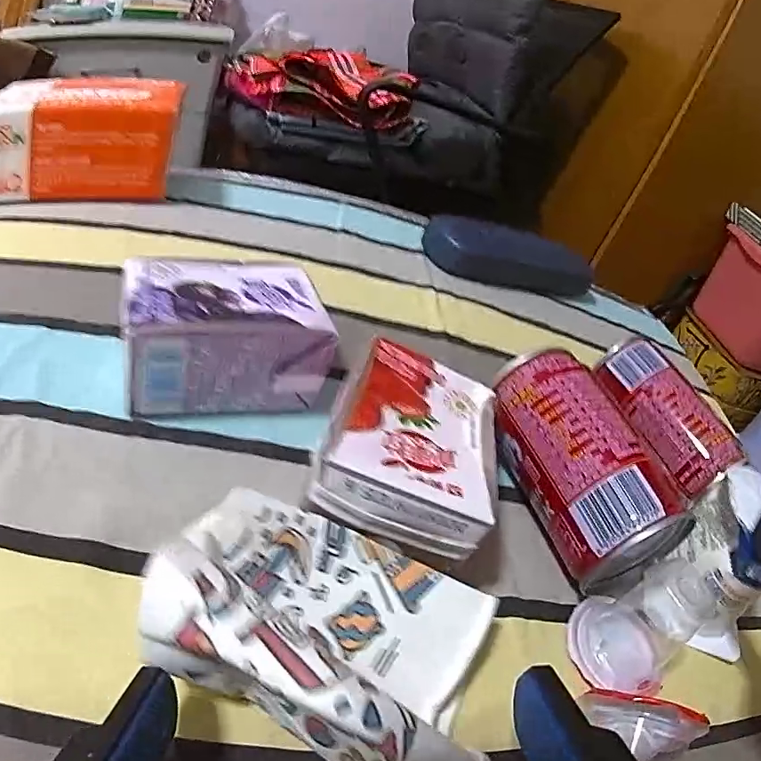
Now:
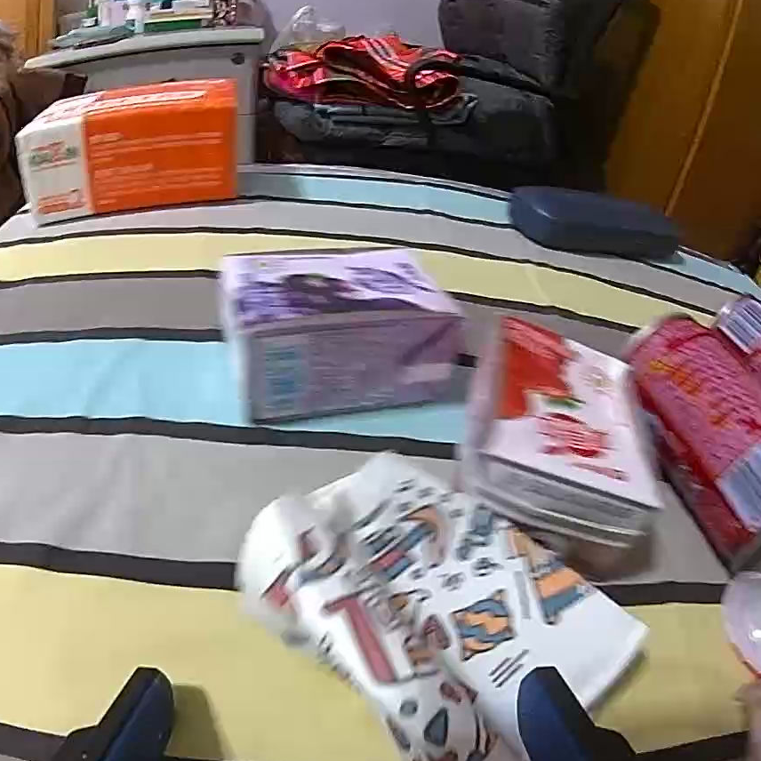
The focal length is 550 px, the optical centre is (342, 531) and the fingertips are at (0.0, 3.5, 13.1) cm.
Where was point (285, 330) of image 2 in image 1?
[170, 333]
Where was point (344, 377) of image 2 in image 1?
[219, 381]
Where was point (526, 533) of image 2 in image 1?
[368, 539]
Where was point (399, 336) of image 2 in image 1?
[274, 348]
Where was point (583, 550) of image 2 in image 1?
[420, 558]
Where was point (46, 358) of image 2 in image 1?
out of view
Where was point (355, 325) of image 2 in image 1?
[234, 334]
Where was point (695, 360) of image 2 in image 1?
[561, 392]
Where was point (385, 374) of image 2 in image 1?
[258, 382]
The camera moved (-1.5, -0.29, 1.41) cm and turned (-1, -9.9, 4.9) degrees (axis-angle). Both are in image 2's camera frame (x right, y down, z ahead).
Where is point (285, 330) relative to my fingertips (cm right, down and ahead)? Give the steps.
Match in image 1: (170, 333)
Lens distortion: too large to triangulate
Depth by eye ≈ 14.4 cm
Right of the camera ≈ -1.6 cm
Down from the camera ≈ -5.6 cm
Offset = (right, down, depth) - fingertips = (-1.6, -5.6, 14.4) - (0.0, 3.5, 13.1) = (-1.6, -9.1, 1.3) cm
Between the fingers? no
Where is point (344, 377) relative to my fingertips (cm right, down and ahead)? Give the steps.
Match in image 1: (219, 381)
Lens distortion: too large to triangulate
Depth by eye ≈ 16.3 cm
Right of the camera = (x - centre x) · depth / focal length = (344 - 342) · 16.3 / 550 = 0.1 cm
Down from the camera = (y - centre y) · depth / focal length = (377 - 531) · 16.3 / 550 = -4.6 cm
Offset = (right, down, depth) - fingertips = (0.1, -4.6, 16.3) - (0.0, 3.5, 13.1) = (0.1, -8.1, 3.2) cm
Between the fingers? no
